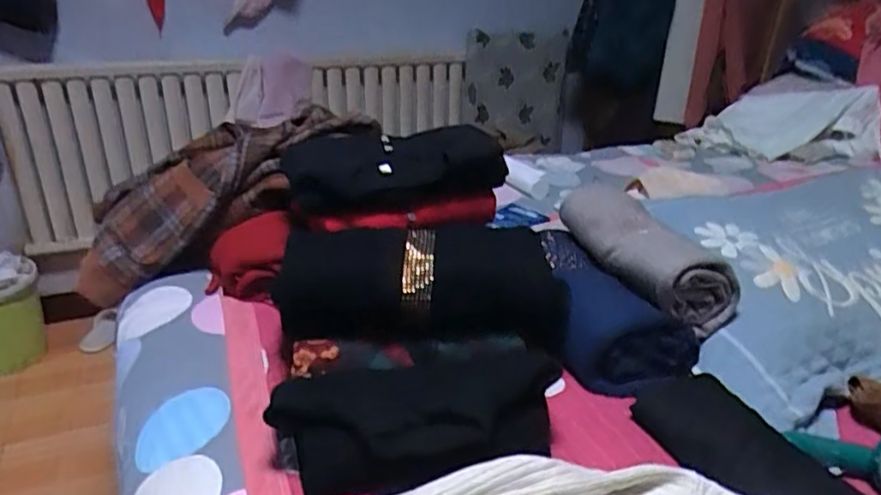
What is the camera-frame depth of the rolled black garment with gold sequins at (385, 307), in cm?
73.8
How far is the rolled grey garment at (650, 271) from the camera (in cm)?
80.2
